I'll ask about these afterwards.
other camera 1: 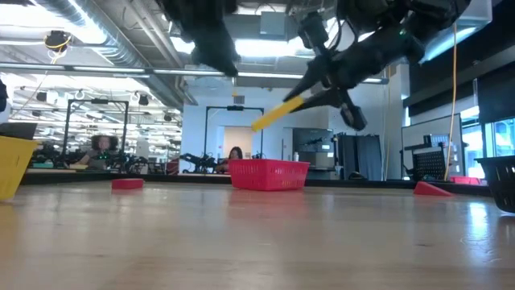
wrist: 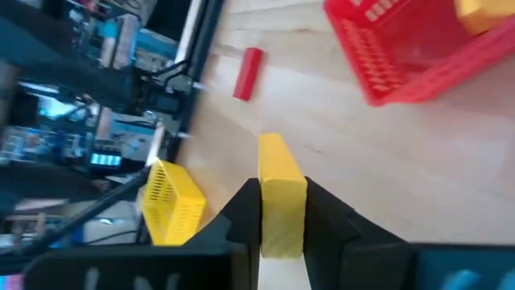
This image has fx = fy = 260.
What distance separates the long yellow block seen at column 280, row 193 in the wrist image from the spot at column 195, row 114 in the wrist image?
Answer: Approximately 18.2in.
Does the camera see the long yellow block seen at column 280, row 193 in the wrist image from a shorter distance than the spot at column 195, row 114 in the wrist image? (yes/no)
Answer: Yes.
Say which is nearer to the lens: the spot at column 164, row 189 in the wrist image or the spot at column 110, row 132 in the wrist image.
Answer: The spot at column 164, row 189 in the wrist image.
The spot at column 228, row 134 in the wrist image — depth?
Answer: Approximately 16.3in.
